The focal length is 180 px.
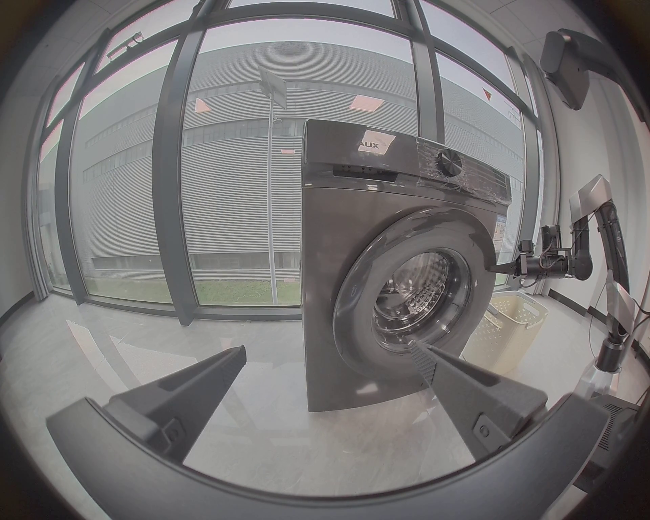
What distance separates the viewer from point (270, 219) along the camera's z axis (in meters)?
0.915

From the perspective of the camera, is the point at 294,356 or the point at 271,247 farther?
the point at 271,247

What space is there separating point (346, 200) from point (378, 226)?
79 mm

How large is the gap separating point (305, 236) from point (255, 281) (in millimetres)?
823

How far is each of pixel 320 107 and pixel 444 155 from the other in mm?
807

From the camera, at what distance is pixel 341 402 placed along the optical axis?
485 millimetres

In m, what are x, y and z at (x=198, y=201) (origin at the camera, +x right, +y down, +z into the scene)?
(-0.696, -0.318, 0.826)

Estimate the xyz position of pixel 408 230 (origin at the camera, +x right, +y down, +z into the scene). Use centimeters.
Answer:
(16.8, -5.7, 32.7)

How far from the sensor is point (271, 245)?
3.155 ft

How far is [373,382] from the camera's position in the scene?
469mm

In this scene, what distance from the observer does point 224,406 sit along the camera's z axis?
0.476 meters

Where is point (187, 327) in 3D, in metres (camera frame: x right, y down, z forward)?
(-0.825, 0.415, 0.855)

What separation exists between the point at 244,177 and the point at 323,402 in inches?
41.21

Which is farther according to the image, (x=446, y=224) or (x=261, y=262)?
(x=261, y=262)

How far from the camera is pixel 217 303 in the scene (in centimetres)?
102.4

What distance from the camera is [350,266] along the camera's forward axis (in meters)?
0.336

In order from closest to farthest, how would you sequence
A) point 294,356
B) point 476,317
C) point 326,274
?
point 326,274 → point 476,317 → point 294,356

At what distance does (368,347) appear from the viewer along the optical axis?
368mm

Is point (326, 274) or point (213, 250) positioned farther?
point (213, 250)

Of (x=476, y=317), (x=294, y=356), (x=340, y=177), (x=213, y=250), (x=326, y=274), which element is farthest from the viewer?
(x=213, y=250)

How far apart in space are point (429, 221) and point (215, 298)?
3.924 ft

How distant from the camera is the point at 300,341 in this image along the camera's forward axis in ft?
2.845

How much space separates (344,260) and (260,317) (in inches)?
34.29
